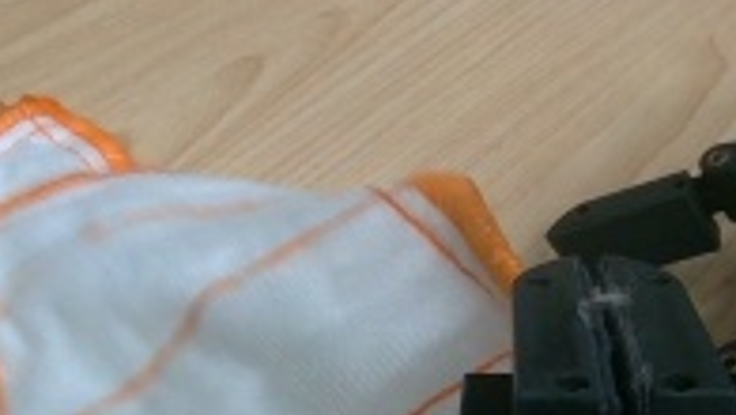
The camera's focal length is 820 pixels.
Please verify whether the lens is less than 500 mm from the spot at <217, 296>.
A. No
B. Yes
B.
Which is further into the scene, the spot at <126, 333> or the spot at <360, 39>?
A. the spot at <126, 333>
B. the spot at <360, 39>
B.
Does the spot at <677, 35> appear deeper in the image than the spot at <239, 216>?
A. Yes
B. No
A.
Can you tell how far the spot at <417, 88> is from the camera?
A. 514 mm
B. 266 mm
B.
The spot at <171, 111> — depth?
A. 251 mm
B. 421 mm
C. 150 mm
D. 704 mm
A.
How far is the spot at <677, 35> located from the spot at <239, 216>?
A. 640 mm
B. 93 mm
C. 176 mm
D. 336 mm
C.
